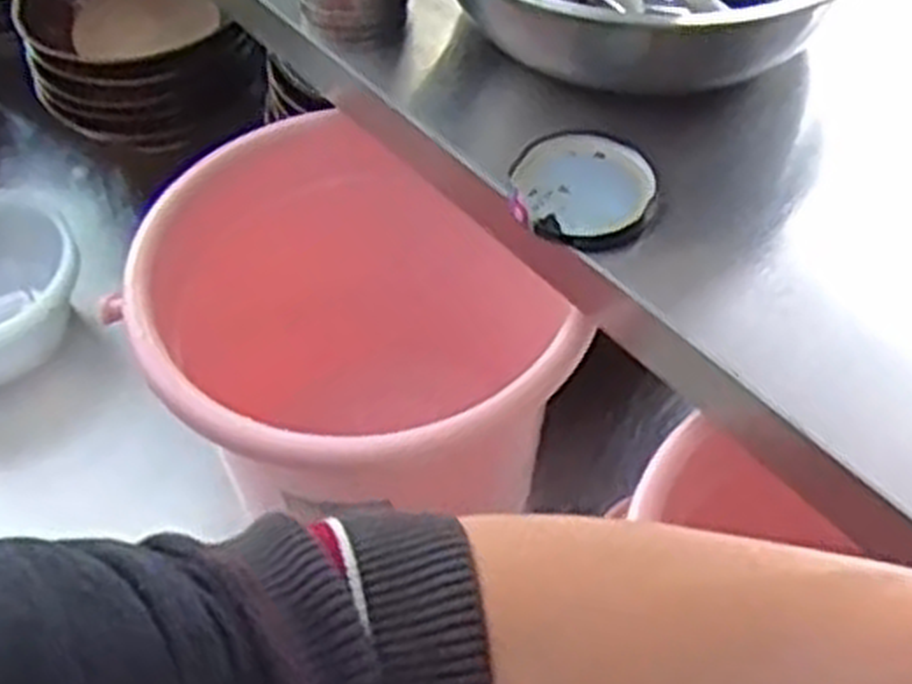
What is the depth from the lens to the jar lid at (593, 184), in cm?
54.3
